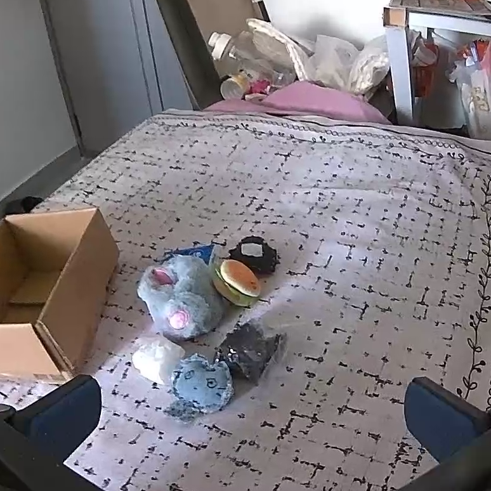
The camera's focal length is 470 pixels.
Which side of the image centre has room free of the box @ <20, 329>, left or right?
Right.
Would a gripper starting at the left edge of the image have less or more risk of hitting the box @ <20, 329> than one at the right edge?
More.
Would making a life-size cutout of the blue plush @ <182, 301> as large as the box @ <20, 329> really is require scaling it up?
Yes.
